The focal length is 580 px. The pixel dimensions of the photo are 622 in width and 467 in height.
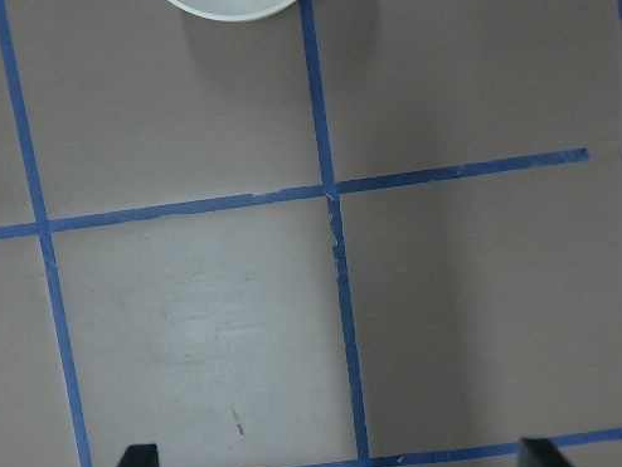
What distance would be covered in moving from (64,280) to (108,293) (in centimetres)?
3.8

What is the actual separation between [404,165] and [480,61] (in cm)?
9.9

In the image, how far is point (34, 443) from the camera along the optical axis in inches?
19.44

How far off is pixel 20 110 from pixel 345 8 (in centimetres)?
27.0

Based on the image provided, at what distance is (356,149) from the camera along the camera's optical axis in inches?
18.51

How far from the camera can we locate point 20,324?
481 millimetres

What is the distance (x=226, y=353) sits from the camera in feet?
1.600

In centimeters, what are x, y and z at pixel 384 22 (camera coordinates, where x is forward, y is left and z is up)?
(45.9, -5.7, 16.4)

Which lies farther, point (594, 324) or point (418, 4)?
point (594, 324)

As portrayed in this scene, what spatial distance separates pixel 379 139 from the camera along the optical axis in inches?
18.48

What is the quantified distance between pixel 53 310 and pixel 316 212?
0.235 meters

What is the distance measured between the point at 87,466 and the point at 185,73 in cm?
34.5

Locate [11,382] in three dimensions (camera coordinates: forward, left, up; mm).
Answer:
(487, 255, -127)

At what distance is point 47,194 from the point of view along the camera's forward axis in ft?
1.541

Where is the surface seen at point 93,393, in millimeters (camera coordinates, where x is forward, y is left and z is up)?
(490, 185, -137)

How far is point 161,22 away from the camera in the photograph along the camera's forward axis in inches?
17.99

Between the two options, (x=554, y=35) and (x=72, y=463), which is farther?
(x=72, y=463)

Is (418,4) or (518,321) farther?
(518,321)

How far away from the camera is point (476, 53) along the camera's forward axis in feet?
1.519

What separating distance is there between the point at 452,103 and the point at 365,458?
30.5cm

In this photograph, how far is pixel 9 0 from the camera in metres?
0.452
